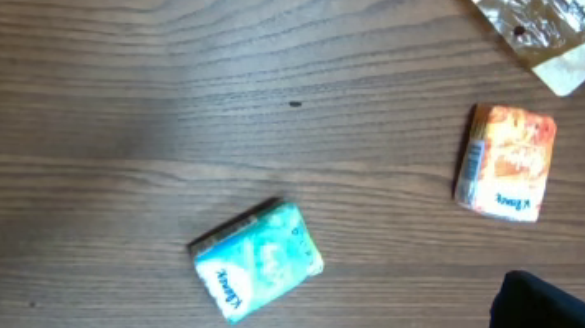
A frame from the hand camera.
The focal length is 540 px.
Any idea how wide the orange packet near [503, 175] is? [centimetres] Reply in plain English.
Something like 5 cm.
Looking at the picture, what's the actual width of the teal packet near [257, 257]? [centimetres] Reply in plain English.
Something like 7 cm.
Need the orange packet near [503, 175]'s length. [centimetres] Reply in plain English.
around 8 cm
